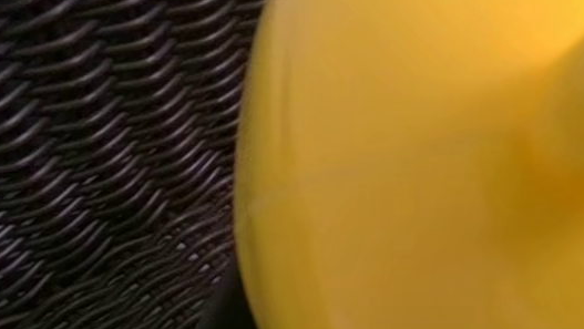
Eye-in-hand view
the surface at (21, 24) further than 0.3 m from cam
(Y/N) N.
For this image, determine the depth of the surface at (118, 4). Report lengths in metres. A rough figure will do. 0.18 m.
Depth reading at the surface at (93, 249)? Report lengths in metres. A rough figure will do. 0.22 m.
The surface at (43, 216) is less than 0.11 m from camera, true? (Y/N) N.
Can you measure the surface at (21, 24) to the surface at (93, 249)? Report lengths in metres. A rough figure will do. 0.08 m.
